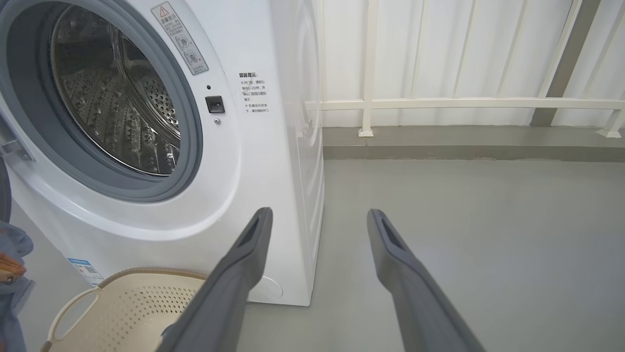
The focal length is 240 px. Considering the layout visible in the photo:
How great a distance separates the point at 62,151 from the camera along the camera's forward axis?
39.3 centimetres

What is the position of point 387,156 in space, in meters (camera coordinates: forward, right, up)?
(1.039, 0.329, 0.082)

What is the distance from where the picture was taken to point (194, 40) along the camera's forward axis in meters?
0.27

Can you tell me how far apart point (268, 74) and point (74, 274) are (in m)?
0.84

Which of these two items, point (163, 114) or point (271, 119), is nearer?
point (271, 119)

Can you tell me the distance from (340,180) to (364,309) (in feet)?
1.66

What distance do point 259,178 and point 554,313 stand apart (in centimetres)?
65.2

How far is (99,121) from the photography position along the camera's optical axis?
1.535 ft

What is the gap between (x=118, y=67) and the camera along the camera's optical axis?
1.554 ft

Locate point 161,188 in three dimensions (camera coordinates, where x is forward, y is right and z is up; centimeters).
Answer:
(39.5, -25.3, -2.3)

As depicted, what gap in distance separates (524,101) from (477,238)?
2.282 ft

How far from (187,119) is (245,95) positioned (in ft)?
0.33

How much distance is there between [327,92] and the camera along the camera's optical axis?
1.02 m

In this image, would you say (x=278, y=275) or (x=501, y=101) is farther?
(x=501, y=101)

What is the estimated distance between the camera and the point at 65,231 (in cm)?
46.4

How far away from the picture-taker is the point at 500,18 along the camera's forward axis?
81.6 cm

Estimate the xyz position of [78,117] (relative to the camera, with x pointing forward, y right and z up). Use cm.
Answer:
(43.8, -45.1, 11.3)

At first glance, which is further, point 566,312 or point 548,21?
point 548,21

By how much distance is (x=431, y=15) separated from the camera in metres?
0.84

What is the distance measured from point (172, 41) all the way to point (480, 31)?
104.0 cm

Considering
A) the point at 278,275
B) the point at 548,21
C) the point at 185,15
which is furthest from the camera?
the point at 548,21

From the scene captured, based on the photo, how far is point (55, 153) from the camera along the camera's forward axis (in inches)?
15.16

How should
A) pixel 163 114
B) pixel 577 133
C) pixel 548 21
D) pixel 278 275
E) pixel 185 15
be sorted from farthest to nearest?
1. pixel 577 133
2. pixel 548 21
3. pixel 163 114
4. pixel 278 275
5. pixel 185 15
